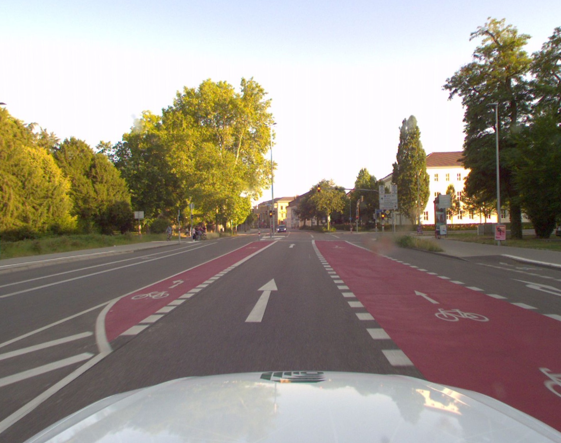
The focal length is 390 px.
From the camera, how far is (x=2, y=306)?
7.99m

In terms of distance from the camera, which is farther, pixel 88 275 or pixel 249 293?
pixel 88 275

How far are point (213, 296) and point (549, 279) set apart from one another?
9.27 m

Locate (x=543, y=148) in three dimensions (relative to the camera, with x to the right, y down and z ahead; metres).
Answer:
(15.87, -4.36, 23.07)

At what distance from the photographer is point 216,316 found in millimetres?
6487

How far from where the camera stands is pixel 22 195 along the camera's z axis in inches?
1866

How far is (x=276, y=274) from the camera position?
458 inches

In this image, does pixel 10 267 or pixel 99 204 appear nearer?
pixel 10 267

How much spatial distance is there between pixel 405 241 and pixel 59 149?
2236 inches

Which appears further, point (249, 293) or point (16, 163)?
point (16, 163)

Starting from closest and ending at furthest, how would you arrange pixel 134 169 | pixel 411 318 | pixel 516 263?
1. pixel 411 318
2. pixel 516 263
3. pixel 134 169

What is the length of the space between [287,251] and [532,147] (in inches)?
665

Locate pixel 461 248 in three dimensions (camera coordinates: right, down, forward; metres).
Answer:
(10.29, 1.51, 21.77)

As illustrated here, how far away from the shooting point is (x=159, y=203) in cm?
7550

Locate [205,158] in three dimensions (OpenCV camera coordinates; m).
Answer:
(-12.93, -10.73, 67.45)

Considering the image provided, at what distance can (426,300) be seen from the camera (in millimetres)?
7555

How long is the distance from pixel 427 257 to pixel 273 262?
7720mm

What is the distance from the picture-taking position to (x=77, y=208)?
56.7 meters

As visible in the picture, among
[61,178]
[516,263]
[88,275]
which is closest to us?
[88,275]

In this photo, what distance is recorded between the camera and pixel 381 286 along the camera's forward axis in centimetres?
919

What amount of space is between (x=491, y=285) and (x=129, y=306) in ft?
27.2

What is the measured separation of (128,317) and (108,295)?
9.09 feet

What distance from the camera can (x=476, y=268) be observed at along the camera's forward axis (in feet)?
43.4
